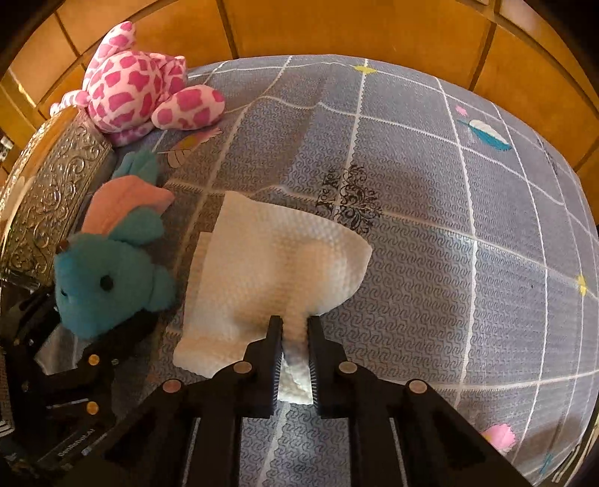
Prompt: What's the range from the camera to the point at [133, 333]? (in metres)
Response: ~0.102 metres

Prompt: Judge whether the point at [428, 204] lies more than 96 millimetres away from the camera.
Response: yes

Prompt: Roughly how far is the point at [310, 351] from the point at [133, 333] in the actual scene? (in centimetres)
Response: ~9.7 centimetres

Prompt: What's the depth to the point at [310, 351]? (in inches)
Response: ~3.6 inches

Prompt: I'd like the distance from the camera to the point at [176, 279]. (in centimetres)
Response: ~13.5 centimetres

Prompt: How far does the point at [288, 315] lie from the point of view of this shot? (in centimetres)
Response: ~10.6 centimetres

